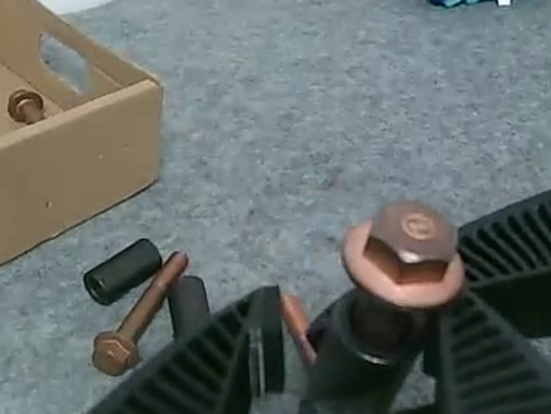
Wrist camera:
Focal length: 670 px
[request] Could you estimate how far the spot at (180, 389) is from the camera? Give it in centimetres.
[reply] about 10.3 centimetres
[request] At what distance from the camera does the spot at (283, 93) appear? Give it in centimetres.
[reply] about 46.0 centimetres
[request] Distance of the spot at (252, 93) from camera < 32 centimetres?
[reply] nope
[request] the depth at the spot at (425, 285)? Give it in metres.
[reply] about 0.118 metres
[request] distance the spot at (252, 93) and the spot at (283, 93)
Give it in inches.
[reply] about 0.9 inches
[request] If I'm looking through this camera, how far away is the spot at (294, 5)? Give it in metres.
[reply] about 0.560 metres
